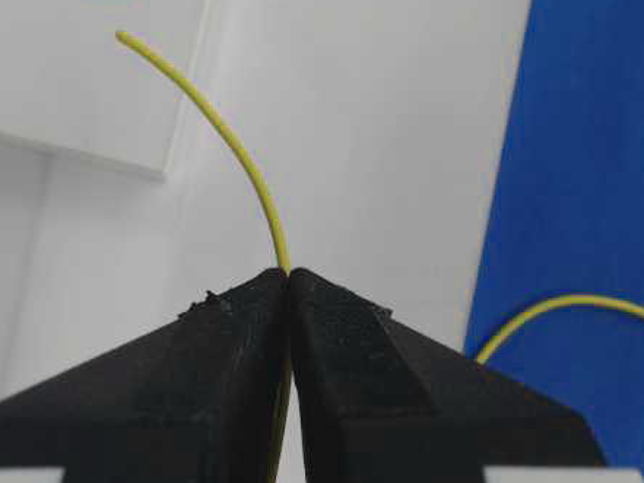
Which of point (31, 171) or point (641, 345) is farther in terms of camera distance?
point (641, 345)

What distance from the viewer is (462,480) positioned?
0.070 metres

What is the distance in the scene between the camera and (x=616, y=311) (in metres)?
0.269

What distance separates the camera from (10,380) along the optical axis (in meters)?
0.235

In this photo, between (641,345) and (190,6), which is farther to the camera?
(641,345)

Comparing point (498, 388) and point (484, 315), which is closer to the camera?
point (498, 388)

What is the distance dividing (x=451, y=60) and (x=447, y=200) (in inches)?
1.56

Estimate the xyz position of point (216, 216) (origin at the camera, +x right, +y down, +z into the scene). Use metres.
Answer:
(-0.028, -0.007, 0.249)

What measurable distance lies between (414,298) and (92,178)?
93 mm

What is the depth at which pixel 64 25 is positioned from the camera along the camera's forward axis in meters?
0.228

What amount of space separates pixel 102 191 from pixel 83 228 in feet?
0.036

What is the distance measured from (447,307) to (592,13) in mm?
95

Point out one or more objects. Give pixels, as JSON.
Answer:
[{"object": "thin yellow solder", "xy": [231, 136]}]

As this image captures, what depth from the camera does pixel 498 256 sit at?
0.862ft

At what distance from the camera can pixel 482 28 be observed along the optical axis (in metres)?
0.266

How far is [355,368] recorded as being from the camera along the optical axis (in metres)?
0.098

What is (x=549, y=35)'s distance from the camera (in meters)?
0.270

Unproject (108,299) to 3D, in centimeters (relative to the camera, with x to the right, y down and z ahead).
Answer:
(-5.6, 1.5, 24.1)
